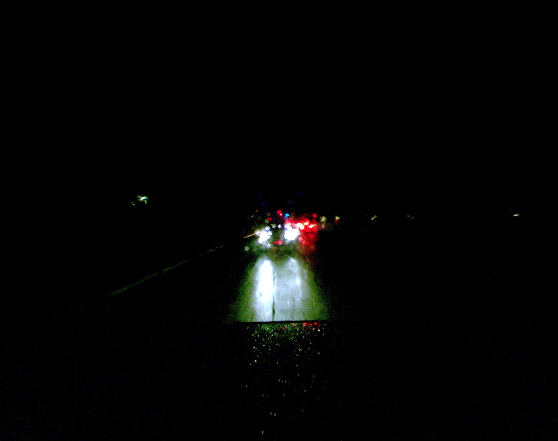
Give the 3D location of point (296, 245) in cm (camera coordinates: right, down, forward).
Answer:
(116, 160, 1405)

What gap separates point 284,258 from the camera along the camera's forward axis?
9.28 meters

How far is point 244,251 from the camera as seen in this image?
11851 mm

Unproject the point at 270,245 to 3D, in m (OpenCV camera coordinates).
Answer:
(-0.50, 1.24, 10.63)

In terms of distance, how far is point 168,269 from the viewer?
723 centimetres

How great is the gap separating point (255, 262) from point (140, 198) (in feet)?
113

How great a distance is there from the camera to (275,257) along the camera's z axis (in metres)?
9.50

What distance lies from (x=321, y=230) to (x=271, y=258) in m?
23.1

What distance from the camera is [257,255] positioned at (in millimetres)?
10162

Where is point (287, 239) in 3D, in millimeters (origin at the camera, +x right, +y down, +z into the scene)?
(419, 1026, 11578)

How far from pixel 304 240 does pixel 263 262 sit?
9.17 metres

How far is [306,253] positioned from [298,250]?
1.00 m

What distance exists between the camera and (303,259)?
868 centimetres

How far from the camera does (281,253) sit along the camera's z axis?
10526mm

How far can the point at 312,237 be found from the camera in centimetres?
1996

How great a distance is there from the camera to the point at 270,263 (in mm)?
8014
